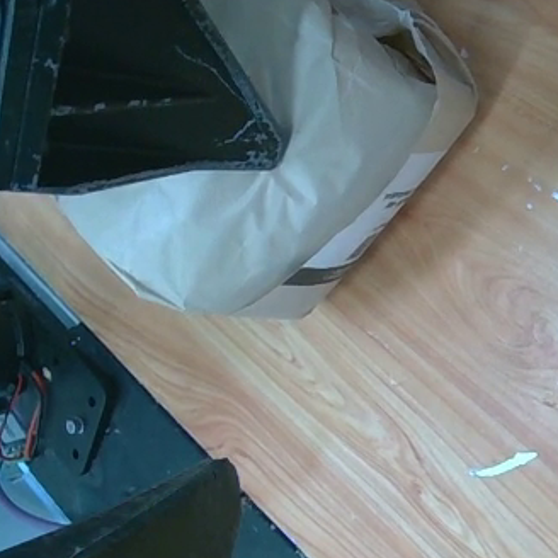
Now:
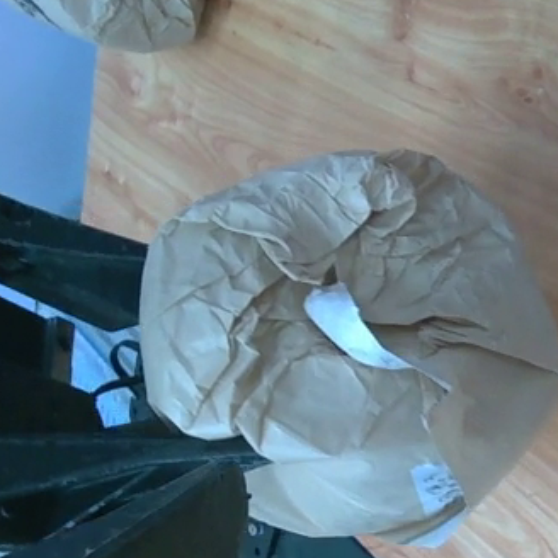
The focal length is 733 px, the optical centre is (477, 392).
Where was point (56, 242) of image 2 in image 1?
moved
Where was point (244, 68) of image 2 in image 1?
out of view
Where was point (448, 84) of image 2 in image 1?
out of view
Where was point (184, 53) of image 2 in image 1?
out of view
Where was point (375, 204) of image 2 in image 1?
out of view
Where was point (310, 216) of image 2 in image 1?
out of view
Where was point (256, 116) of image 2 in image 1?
out of view
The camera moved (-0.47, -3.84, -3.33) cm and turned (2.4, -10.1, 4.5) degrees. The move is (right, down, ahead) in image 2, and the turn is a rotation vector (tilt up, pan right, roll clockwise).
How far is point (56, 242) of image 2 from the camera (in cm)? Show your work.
In image 1: it moved, so can't triangulate
Depth by eye ≈ 22.3 cm
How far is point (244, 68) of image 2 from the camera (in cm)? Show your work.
In image 1: out of view, so can't triangulate
Depth by eye ≈ 44.9 cm
